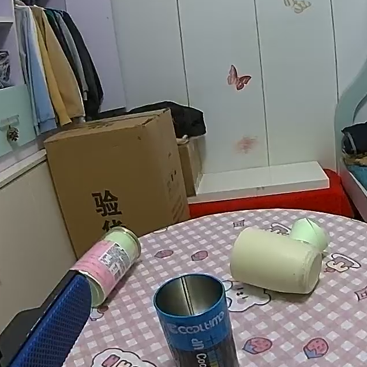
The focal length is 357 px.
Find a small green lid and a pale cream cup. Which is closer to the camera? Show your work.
Small green lid: at (309, 231), depth ≈ 50.3 cm
Pale cream cup: at (275, 268), depth ≈ 43.3 cm
Comparison: 43.3 < 50.3
Answer: pale cream cup
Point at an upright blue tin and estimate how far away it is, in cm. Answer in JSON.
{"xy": [198, 339], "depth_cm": 28.8}
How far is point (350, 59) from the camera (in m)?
1.754
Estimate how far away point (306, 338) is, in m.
0.372
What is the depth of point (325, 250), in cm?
54.4
